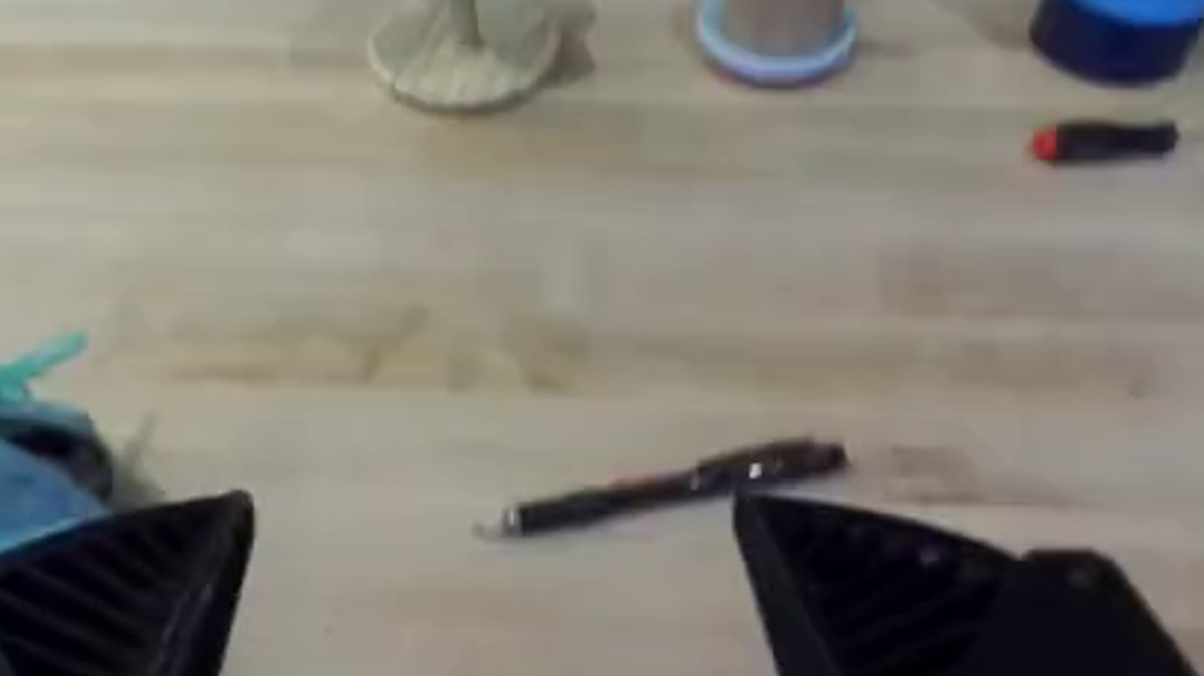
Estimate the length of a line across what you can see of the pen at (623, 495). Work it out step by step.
Actual size ≈ 14.3 cm
Edges: (476, 527), (842, 449)
Size in the image = √((842 - 476)² + (527 - 449)²) = 374 px
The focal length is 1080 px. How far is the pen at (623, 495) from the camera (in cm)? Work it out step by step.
Distance = focal length · actual size / size in the image = 1080 · 14.3 / 374 = 41.3 cm
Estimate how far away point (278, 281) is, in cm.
48.5
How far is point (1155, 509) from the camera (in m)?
0.399
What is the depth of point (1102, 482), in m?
0.407
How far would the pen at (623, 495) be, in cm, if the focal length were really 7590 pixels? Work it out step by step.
Distance = focal length · actual size / size in the image = 7590 · 14.3 / 374 = 290.2 cm
